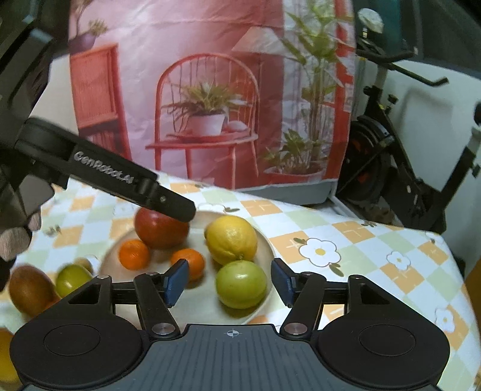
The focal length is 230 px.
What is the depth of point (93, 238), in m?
0.30
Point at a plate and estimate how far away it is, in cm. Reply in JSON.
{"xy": [197, 304], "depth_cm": 20.9}
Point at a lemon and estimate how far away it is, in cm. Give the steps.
Position in the image: (231, 239)
Edges: (206, 243), (256, 235)
Size in pixels = sqrt((256 - 206)^2 + (243 - 235)^2) = 51 px
True size ≈ 5.4 cm
Distance from the camera = focal length * true size / size in pixels = 230 * 5.4 / 51 = 24.4 cm
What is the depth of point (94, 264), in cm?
25.3
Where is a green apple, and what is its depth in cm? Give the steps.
Position in the image: (241, 283)
Edges: (215, 284), (266, 284)
Size in pixels = 266 - 215 = 51 px
True size ≈ 4.6 cm
Distance from the camera = focal length * true size / size in pixels = 230 * 4.6 / 51 = 20.7 cm
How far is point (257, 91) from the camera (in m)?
0.82
